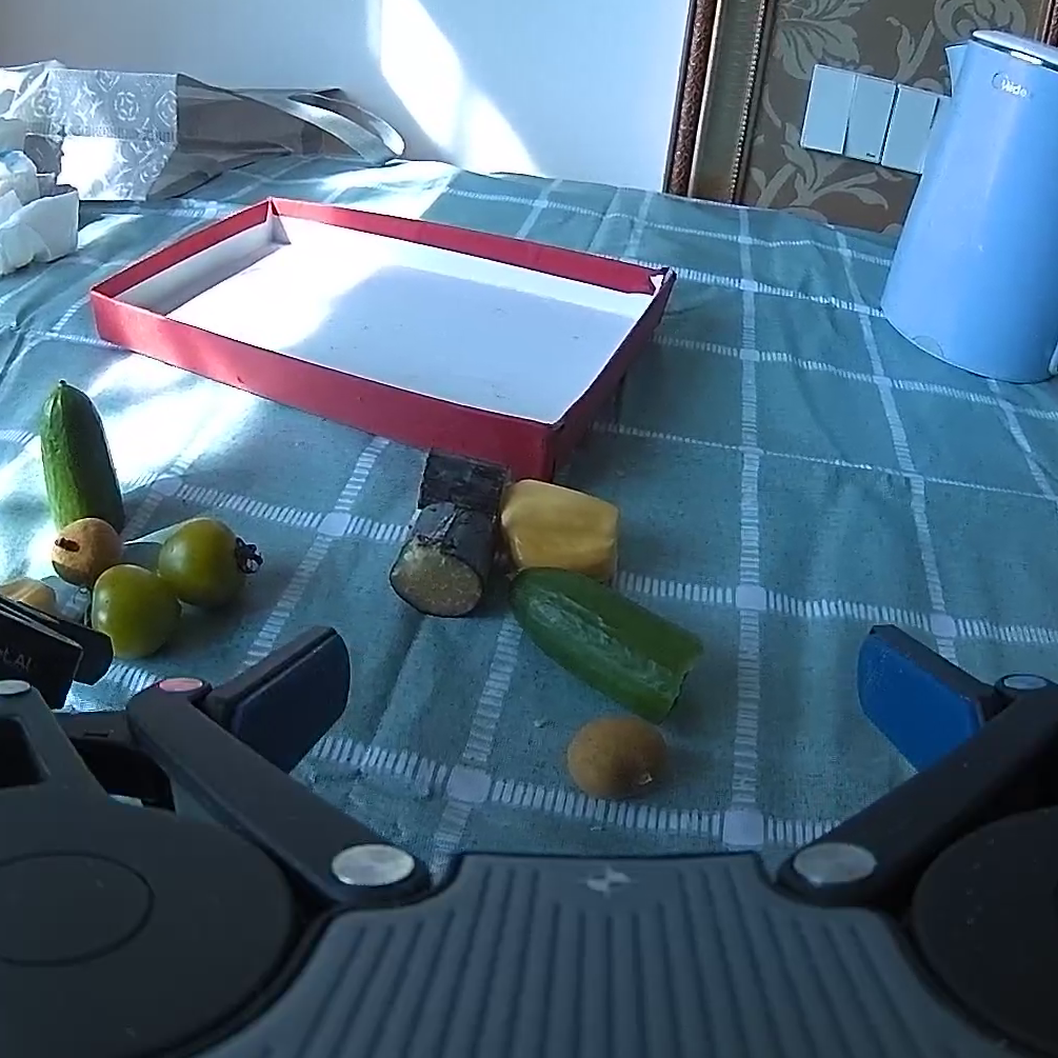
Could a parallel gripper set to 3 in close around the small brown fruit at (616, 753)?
yes
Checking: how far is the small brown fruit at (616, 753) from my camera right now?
around 23.0 cm
